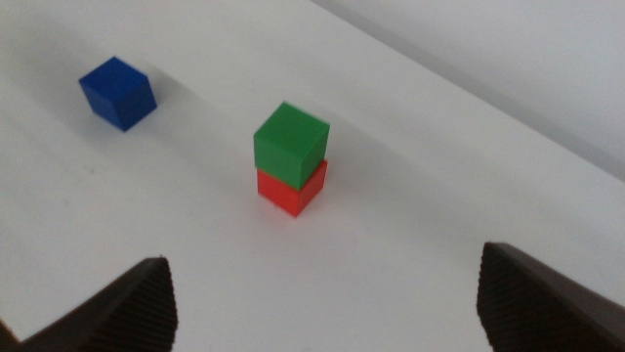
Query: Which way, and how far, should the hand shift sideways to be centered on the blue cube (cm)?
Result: 20.8 centimeters to the left, approximately.
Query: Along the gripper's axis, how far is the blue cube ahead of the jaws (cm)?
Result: About 35.3 centimeters.
